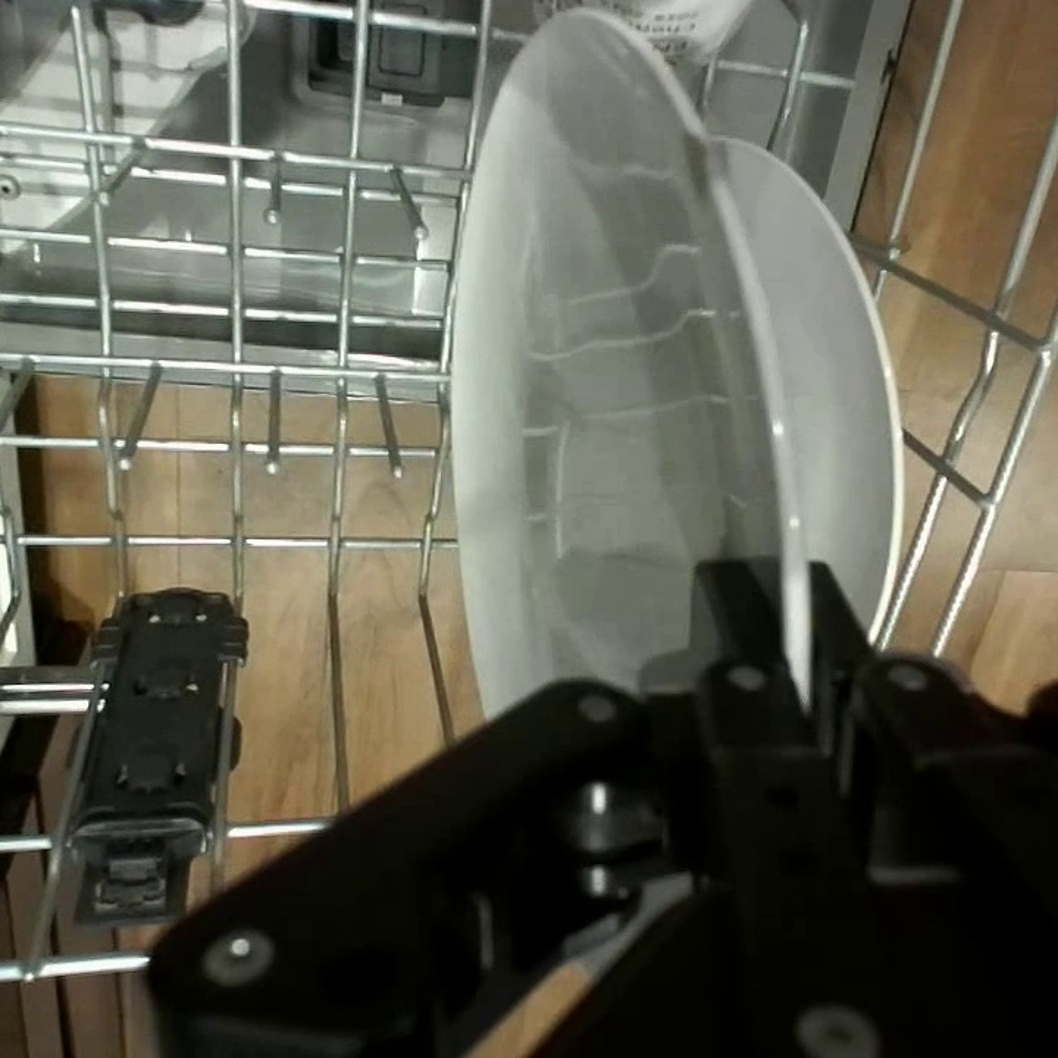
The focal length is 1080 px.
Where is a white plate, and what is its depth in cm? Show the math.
Position in the image: (828, 332)
Endpoints: (784, 163), (883, 615)
Apparent size = √((883 - 784)² + (615 - 163)²) = 463 px
Actual size ≈ 13.0 cm
Distance = focal length × actual size / apparent size = 1080 × 13.0 / 463 = 30.3 cm
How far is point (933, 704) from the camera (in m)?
0.12
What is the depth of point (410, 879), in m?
0.09
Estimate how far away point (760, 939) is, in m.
0.08
